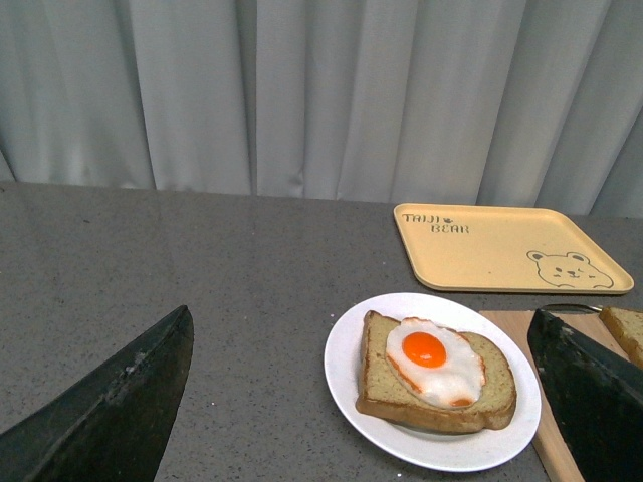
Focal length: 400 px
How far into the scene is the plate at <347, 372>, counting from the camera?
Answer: 15.0 in.
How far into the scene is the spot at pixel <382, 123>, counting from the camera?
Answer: 25.9 in.
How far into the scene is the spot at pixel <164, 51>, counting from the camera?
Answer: 24.0 in.
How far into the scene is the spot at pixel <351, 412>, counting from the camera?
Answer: 13.5 in.
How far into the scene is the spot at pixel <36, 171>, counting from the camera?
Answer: 29.0 in.
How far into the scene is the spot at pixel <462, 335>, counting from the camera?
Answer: 14.9 in.
